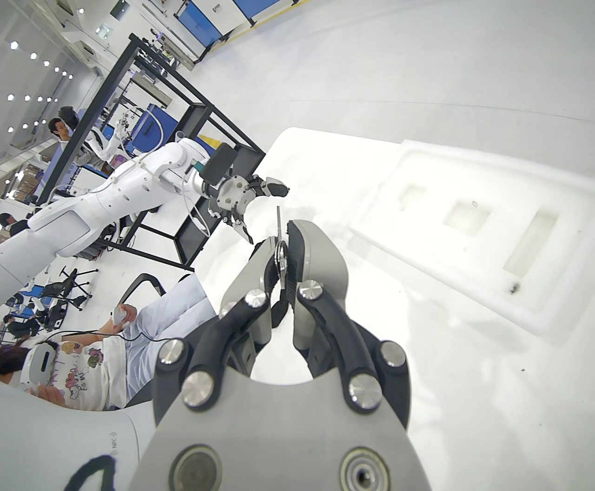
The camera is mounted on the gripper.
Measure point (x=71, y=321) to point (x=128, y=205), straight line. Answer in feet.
roughly 16.9 feet

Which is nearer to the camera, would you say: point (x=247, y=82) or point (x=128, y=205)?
point (x=128, y=205)

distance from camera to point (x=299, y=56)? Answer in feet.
roughly 7.3 feet

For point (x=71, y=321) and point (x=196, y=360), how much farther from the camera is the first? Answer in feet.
roughly 12.1 feet

